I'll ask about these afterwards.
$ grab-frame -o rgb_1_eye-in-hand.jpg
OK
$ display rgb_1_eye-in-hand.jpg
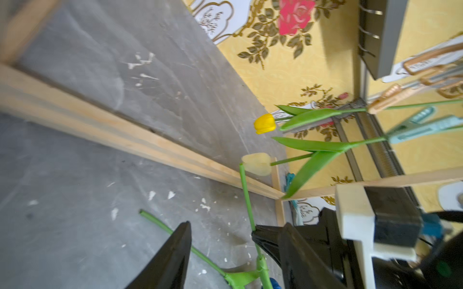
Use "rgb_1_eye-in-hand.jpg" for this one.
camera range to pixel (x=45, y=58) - 158 mm
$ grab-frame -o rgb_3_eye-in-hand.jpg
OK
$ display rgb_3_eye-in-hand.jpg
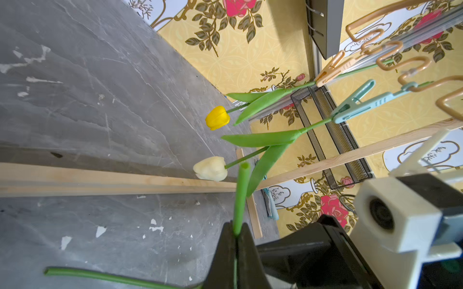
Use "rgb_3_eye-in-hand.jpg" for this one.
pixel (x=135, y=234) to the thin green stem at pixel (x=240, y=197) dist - 210 mm
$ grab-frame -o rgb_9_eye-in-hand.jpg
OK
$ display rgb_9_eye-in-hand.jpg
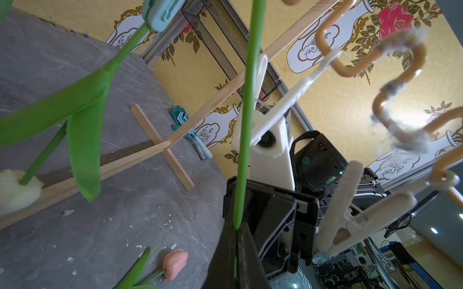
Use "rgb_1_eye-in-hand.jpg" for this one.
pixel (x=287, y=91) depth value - 718 mm
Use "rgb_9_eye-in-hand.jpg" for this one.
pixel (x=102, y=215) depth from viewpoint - 263 mm
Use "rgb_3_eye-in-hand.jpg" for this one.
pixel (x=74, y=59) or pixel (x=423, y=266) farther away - pixel (x=74, y=59)
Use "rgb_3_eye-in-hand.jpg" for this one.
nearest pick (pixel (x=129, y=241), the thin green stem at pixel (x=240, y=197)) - the thin green stem at pixel (x=240, y=197)
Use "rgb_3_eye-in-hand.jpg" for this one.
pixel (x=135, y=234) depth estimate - 210 mm
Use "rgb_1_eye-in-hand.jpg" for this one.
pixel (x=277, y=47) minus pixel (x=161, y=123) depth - 294 mm
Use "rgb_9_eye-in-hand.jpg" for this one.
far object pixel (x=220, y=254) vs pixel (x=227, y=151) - pixel (x=227, y=151)
